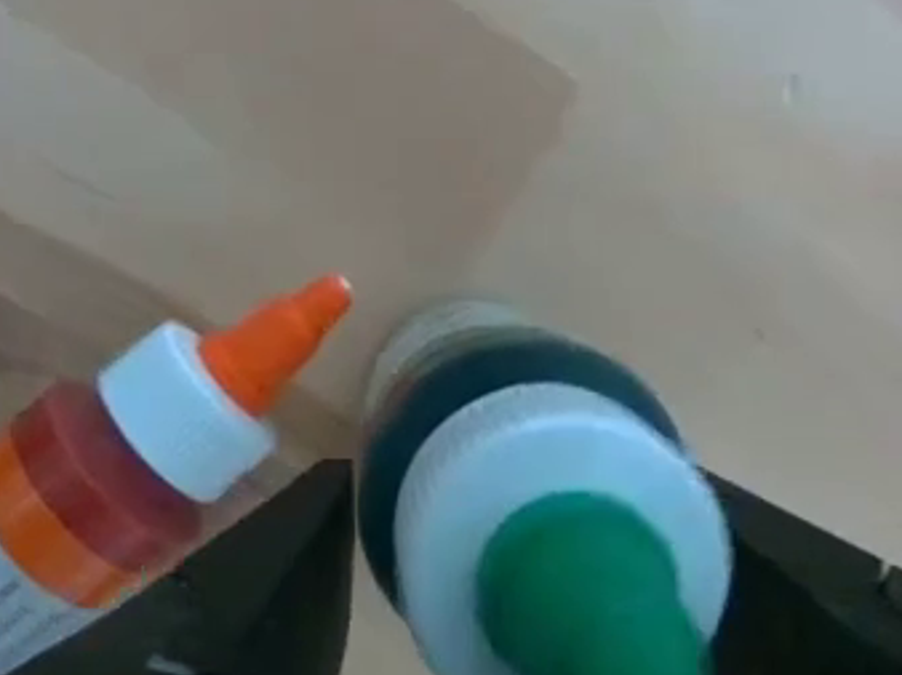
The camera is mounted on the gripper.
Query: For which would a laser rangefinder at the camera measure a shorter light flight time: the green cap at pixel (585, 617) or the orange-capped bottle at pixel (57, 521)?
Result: The green cap
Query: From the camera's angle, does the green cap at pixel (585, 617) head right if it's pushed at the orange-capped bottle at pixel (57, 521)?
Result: No
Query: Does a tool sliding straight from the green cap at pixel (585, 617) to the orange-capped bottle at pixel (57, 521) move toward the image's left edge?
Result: Yes
